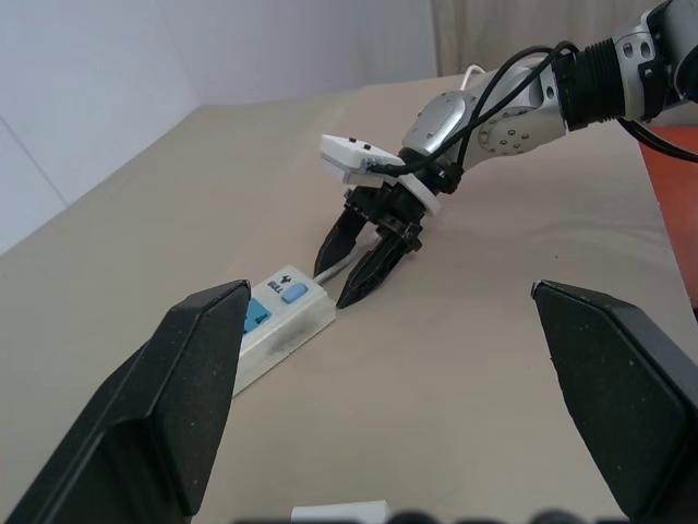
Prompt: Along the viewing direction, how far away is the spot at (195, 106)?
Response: Approximately 90.9cm

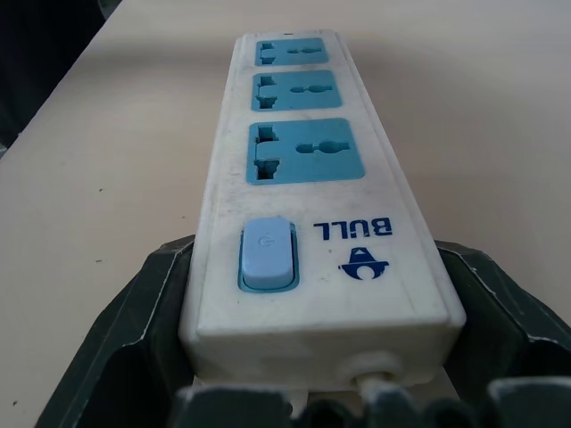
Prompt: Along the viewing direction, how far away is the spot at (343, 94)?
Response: Approximately 12.6cm

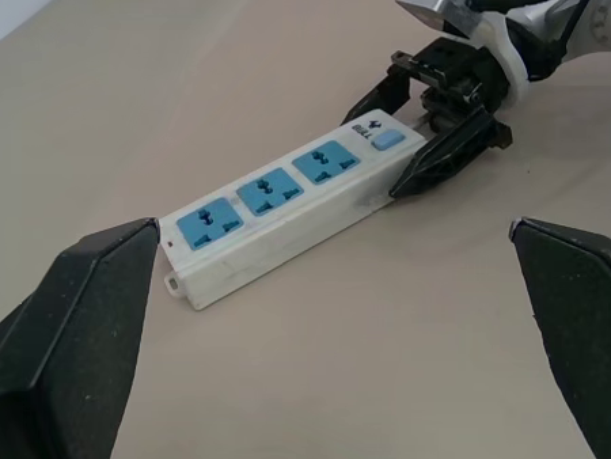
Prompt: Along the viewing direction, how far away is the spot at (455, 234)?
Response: Approximately 31.9cm

